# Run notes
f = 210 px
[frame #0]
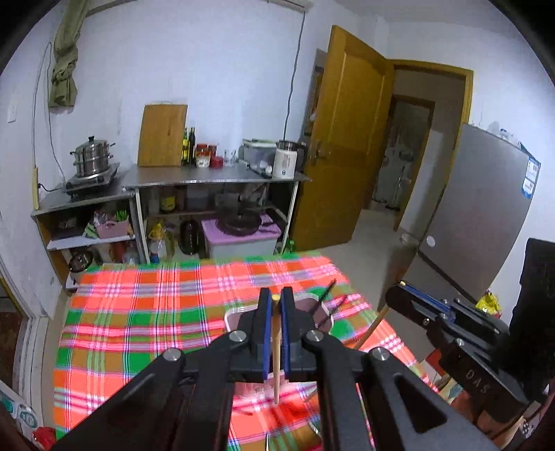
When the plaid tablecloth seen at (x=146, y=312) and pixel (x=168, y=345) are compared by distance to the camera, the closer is pixel (x=168, y=345).
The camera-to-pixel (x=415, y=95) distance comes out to 198 centimetres.
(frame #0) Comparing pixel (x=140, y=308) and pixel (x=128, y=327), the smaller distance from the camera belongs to pixel (x=128, y=327).
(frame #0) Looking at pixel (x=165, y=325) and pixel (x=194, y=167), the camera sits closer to pixel (x=165, y=325).
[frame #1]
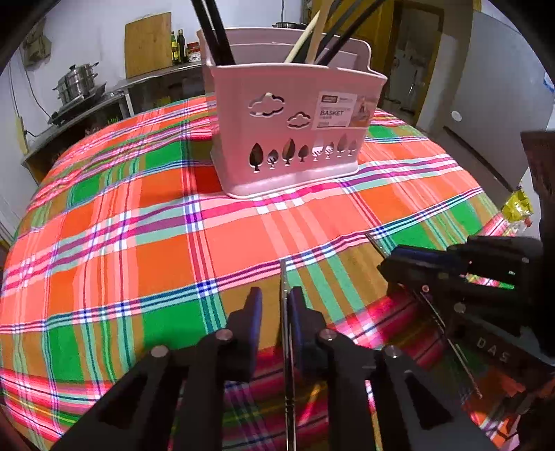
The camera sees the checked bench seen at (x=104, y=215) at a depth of 15 centimetres.
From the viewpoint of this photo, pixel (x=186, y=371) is 6 centimetres away.
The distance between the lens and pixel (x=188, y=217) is 16 centimetres.
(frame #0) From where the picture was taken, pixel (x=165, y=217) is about 144 centimetres away.
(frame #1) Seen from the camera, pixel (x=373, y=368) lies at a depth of 6 centimetres.
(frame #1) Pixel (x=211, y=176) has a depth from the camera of 19 centimetres.
